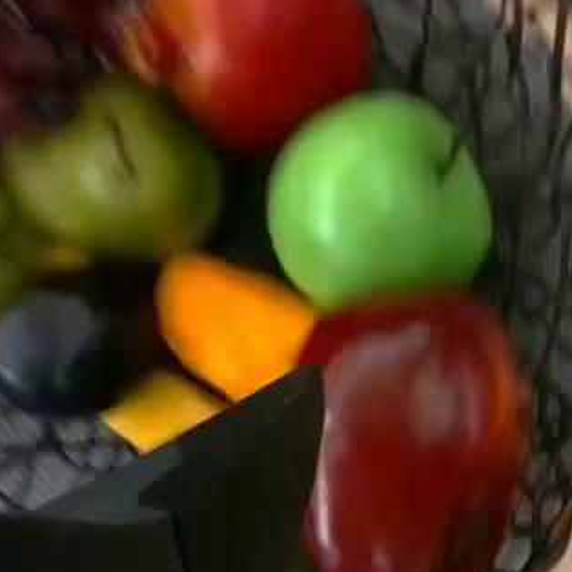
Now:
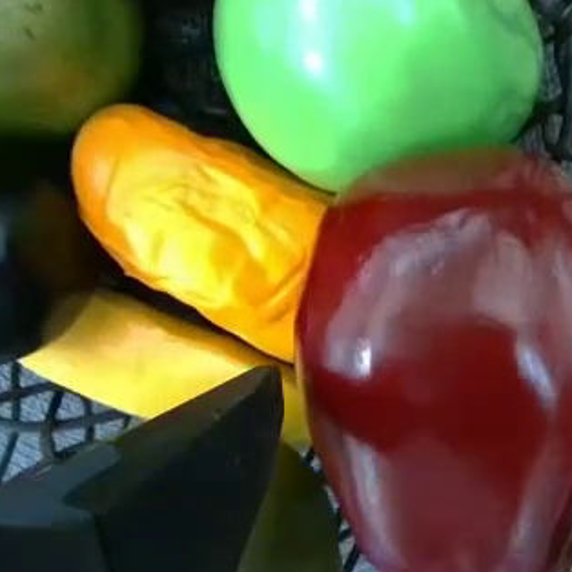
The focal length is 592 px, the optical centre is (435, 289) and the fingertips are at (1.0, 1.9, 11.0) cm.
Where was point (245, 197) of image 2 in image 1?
[264, 317]
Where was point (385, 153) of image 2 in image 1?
[362, 290]
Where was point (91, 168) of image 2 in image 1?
[168, 294]
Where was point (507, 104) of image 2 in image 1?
[454, 261]
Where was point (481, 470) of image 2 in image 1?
[399, 501]
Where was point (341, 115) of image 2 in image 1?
[337, 261]
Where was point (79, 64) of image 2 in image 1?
[178, 219]
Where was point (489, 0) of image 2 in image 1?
[443, 195]
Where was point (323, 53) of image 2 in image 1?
[330, 222]
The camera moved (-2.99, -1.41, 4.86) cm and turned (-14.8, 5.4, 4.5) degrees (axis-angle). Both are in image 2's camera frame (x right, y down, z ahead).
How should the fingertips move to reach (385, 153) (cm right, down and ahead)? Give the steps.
Match in image 1: (362, 290)
Lens distortion: small
With the camera's turn undone = (362, 290) rotated by (14.8, -5.4, -4.5) degrees = (295, 141)
Shift in x = 295 - 385 = -90 px
Pixels from centre = 295 - 435 = -140 px
Depth = (focal length · move right - pixels from centre · move ahead) / shift = (592 · (-2.99) - (-140) · 4.86) / (-90) = (-1770.08 - (-680.4)) / (-90) = -1089.68 / (-90) = 12.1 cm
Right of the camera = (x - centre x) · depth / focal length = (385 - 435) · 12.1 / 592 = -1.0 cm
Down from the camera = (y - centre y) · depth / focal length = (153 - 289) · 12.1 / 592 = -2.8 cm
Offset = (right, down, depth) - fingertips = (-1.0, -2.8, 12.1) - (1.0, 1.9, 11.0) = (-2.0, -4.7, 1.1) cm
Between the fingers? no
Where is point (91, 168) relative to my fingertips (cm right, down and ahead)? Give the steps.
Match in image 1: (168, 294)
Lens distortion: small, but the shift is too small to rely on once the turn is undone
Estimated depth ≈ 14.6 cm
Right of the camera = (x - centre x) · depth / focal length = (91 - 435) · 14.6 / 592 = -8.5 cm
Down from the camera = (y - centre y) · depth / focal length = (168 - 289) · 14.6 / 592 = -3.0 cm
Offset = (right, down, depth) - fingertips = (-8.5, -3.0, 14.6) - (1.0, 1.9, 11.0) = (-9.5, -4.9, 3.6) cm
Between the fingers? no
